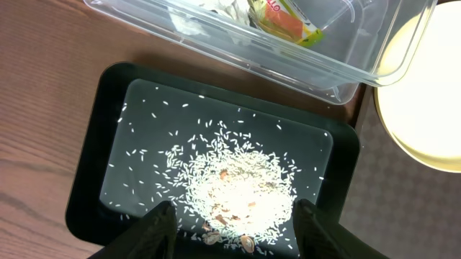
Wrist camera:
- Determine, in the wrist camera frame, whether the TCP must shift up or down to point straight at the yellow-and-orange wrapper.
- Up, toward the yellow-and-orange wrapper.
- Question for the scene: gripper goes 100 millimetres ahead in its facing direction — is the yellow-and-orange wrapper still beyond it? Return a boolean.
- true
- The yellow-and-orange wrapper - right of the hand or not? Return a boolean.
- true
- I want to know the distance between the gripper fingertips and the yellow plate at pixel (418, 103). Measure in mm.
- It's 287 millimetres.
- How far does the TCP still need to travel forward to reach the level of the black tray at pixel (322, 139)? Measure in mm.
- Estimated 168 millimetres.
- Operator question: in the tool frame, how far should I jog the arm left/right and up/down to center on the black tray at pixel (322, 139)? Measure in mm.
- It's 105 millimetres right and 58 millimetres down in the gripper's frame.
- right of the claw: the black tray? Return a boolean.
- true
